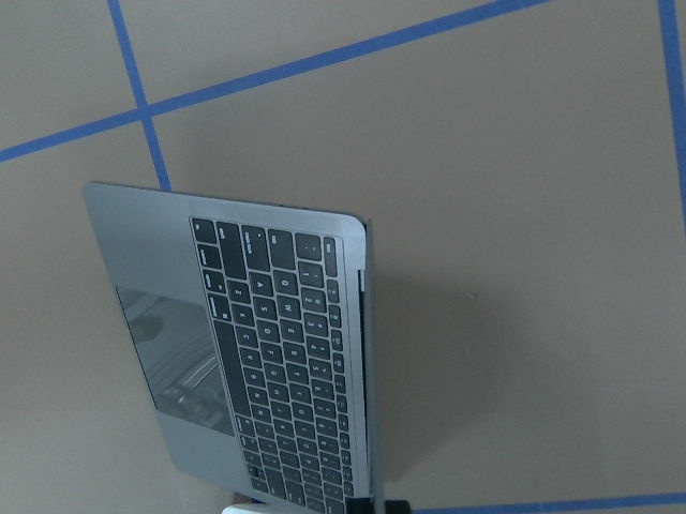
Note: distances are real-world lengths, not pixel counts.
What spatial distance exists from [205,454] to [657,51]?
46.0 centimetres

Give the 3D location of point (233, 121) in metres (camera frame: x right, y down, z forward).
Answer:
(-0.091, -0.114, 0.412)

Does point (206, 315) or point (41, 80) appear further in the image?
point (41, 80)

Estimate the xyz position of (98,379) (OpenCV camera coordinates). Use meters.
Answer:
(-0.245, 0.121, 0.497)

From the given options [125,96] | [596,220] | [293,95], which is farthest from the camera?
[125,96]

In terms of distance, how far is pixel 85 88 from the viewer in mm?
434

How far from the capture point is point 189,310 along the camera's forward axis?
1.103 ft

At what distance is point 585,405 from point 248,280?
0.290m

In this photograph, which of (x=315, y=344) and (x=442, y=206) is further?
(x=442, y=206)

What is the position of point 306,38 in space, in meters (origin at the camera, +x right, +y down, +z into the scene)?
(-0.029, -0.172, 0.386)

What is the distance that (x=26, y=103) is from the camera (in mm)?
450

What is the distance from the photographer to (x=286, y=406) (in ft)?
1.135

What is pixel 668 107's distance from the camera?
342 mm

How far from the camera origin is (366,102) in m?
0.387

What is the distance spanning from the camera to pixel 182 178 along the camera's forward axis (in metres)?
0.433

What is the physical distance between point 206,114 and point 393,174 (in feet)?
0.541

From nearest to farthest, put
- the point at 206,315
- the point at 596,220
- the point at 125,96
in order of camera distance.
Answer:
the point at 206,315 → the point at 596,220 → the point at 125,96

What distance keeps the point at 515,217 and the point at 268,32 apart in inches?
9.46

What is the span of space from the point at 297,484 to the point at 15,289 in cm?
34.4

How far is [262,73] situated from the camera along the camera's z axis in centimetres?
39.8

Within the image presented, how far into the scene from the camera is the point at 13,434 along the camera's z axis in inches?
21.21

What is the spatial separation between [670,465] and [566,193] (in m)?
0.235

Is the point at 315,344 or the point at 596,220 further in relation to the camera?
the point at 596,220
